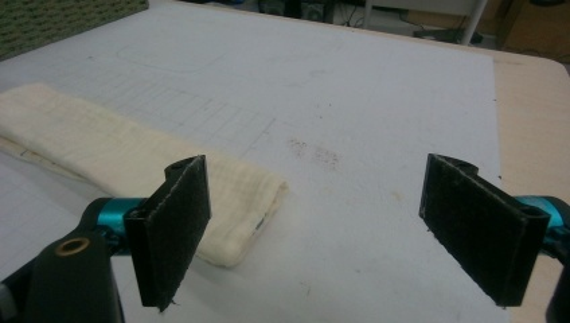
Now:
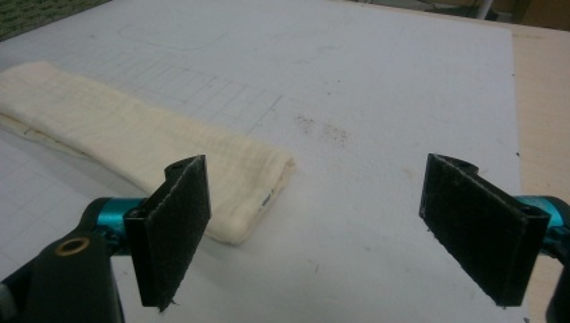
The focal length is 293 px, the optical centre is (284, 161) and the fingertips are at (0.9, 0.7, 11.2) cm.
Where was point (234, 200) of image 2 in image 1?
[229, 224]
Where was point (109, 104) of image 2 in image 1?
[106, 126]
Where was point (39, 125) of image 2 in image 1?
[37, 147]
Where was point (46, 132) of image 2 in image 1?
[43, 154]
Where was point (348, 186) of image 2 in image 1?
[339, 209]
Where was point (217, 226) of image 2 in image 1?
[211, 249]
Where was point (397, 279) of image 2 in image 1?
[386, 301]
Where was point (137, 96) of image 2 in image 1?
[134, 118]
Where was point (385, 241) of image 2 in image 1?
[374, 263]
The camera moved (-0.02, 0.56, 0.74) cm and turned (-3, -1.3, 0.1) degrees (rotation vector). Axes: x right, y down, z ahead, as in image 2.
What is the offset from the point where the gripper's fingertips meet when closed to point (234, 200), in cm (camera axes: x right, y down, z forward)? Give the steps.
In image 1: (229, 224)
Lens distortion: small
Without the rotation = (229, 224) rotated by (3, 1.3, -0.1) degrees = (236, 208)
Parallax in y = 208 − 200 = 8 px, too small to triangulate
Estimated depth ≈ 17.2 cm
Right of the camera = (x − centre x) × depth ÷ focal length = (234 − 284) × 17.2 ÷ 293 = -2.9 cm
Down from the camera = (y − centre y) × depth ÷ focal length = (200 − 161) × 17.2 ÷ 293 = 2.3 cm
Offset = (right, down, depth) − fingertips = (-2.9, 2.3, 17.2) − (0.9, 0.7, 11.2) = (-3.8, 1.6, 6.0) cm
Between the fingers? no
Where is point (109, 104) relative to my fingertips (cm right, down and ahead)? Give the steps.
In image 1: (106, 126)
Lens distortion: small
Without the rotation = (106, 126) rotated by (3, 1.3, -0.1) degrees = (114, 111)
Parallax in y = 111 − 104 = 7 px, too small to triangulate
Estimated depth ≈ 24.4 cm
Right of the camera = (x − centre x) × depth ÷ focal length = (109 − 284) × 24.4 ÷ 293 = -14.6 cm
Down from the camera = (y − centre y) × depth ÷ focal length = (104 − 161) × 24.4 ÷ 293 = -4.7 cm
Offset = (right, down, depth) − fingertips = (-14.6, -4.7, 24.4) − (0.9, 0.7, 11.2) = (-15.5, -5.4, 13.2) cm
Between the fingers? no
